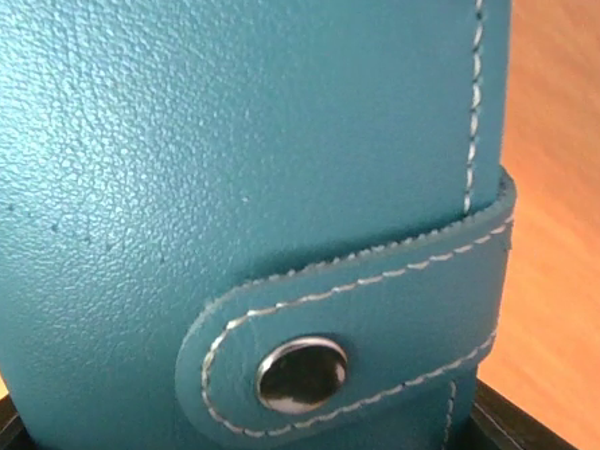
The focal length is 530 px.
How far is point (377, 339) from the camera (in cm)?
6.0
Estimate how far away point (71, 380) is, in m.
0.061
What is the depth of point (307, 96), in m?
0.051
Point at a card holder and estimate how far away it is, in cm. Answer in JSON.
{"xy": [226, 126], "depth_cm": 5.0}
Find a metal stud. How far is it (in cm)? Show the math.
Pixel: (302, 371)
Endpoints: (257, 393), (346, 358)
Apparent span = sqrt((346 - 257)**2 + (393 - 358)**2) = 96 px
Actual span ~ 1.0 cm
Depth = focal length * actual span / apparent span = 530 * 1.0 / 96 = 5.5 cm
